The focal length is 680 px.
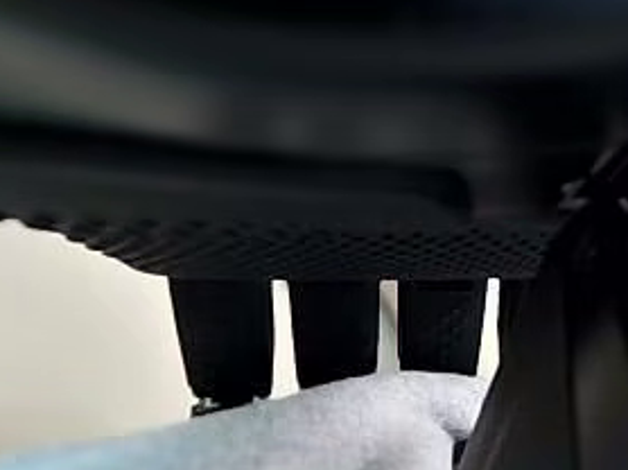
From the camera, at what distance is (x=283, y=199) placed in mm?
73

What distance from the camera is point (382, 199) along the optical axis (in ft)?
0.23

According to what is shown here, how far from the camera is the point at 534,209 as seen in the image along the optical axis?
69 millimetres

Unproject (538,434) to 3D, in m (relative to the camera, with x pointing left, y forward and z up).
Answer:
(-0.020, 0.057, -0.017)

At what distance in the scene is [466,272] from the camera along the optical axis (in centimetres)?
9.0

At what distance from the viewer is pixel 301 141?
0.06 m

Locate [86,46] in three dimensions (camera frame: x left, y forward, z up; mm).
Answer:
(17, 60, 14)

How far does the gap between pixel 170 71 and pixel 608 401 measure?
0.143 ft

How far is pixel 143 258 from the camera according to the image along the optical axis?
0.09m

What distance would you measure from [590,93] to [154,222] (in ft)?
0.16

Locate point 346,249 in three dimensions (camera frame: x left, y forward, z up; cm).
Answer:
(-0.4, 8.6, -0.2)

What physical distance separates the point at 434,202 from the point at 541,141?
0.01 metres

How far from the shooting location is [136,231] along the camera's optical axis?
0.08m

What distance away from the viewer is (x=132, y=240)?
0.278 feet

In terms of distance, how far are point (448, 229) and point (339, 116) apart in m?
0.02

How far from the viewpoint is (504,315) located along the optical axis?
92mm
